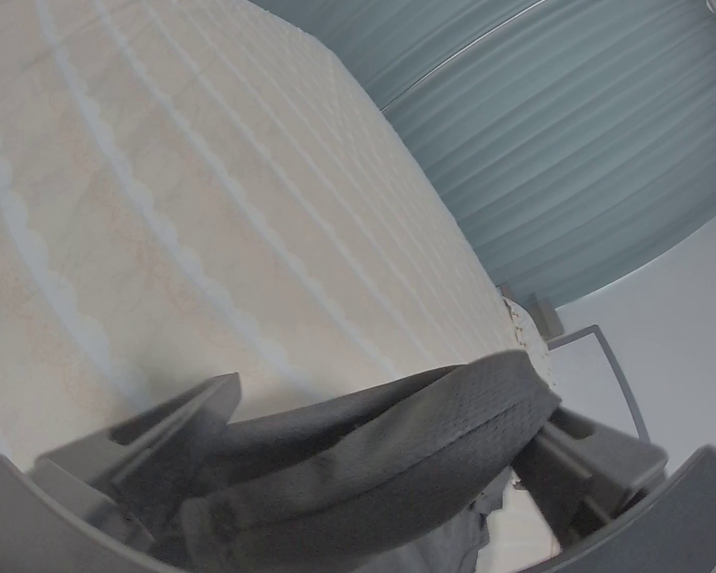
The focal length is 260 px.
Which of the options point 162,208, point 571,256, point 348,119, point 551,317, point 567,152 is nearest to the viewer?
point 162,208

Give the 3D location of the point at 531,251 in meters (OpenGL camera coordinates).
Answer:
(1.075, 0.187, -1.406)

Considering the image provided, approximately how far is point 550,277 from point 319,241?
1761 mm

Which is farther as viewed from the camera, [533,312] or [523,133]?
[533,312]

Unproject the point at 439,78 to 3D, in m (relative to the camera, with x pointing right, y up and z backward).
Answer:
(0.434, 1.054, -1.028)

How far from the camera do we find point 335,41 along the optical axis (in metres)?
1.034

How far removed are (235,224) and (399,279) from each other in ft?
0.824

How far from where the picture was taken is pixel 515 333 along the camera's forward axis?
1.128 m

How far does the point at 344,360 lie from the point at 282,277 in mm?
90

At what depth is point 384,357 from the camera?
0.275m

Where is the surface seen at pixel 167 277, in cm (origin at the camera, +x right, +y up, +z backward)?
(-11.5, 0.2, -13.3)

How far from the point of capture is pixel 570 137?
97.9cm

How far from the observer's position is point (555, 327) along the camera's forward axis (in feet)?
4.584

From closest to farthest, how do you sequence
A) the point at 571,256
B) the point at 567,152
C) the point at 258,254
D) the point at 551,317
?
the point at 258,254 < the point at 567,152 < the point at 571,256 < the point at 551,317

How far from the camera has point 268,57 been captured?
1.145 ft

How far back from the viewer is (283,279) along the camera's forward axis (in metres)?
0.207

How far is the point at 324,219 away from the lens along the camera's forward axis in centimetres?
28.7

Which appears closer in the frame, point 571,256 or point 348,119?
point 348,119

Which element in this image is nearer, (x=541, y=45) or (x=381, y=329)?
(x=381, y=329)

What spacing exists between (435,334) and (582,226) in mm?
1515

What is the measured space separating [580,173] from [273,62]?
5.165 feet

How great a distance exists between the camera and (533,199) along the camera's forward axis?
1233mm

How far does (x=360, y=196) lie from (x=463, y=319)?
36.5cm
